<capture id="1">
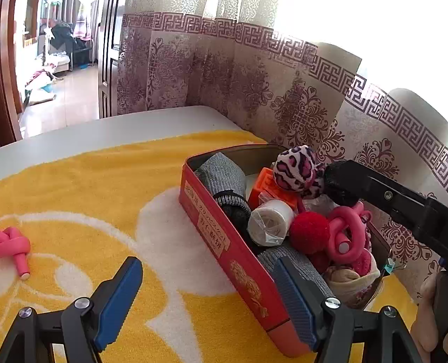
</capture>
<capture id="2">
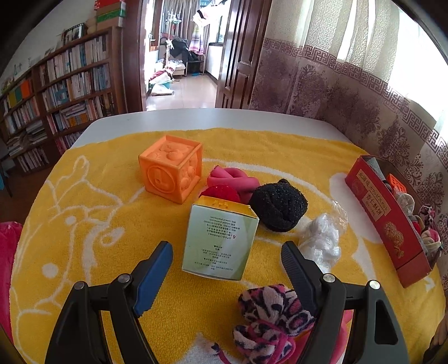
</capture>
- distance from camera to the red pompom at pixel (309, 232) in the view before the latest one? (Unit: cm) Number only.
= 18.4
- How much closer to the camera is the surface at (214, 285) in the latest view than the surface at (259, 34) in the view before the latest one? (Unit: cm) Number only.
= 20.1
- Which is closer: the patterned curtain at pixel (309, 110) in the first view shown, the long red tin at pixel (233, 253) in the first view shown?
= long red tin
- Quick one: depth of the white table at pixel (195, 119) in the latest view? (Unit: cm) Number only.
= 35.4
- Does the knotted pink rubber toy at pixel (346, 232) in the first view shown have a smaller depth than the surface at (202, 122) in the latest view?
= Yes
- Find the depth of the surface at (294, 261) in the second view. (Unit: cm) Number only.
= 8.9
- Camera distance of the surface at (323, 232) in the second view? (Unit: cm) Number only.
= 14.5
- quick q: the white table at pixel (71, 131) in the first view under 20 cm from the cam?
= No
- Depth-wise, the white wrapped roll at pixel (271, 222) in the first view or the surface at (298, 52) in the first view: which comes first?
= white wrapped roll at pixel (271, 222) in the first view
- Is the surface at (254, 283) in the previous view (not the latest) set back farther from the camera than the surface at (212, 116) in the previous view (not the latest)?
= No
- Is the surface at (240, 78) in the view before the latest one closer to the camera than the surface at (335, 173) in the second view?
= No
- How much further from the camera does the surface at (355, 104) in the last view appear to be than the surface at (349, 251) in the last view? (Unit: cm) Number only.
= 19.7
